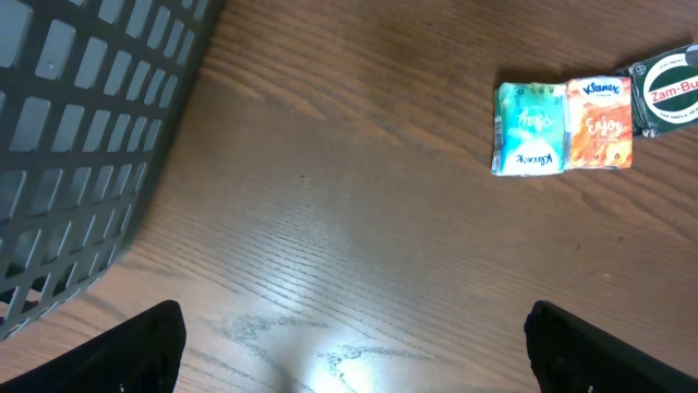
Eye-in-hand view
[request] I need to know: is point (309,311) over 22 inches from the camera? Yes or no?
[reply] No.
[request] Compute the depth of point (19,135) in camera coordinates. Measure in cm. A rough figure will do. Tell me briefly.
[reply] In this image, the depth of point (19,135) is roughly 15 centimeters.
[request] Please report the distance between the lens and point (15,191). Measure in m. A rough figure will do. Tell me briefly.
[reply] The depth of point (15,191) is 0.16 meters.
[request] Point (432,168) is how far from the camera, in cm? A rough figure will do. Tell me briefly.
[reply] The distance from the camera to point (432,168) is 32 centimeters.
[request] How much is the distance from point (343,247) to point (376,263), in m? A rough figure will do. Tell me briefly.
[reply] From point (343,247) to point (376,263) it is 0.03 meters.
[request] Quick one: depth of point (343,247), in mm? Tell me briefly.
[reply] Point (343,247) is at a depth of 330 millimeters.
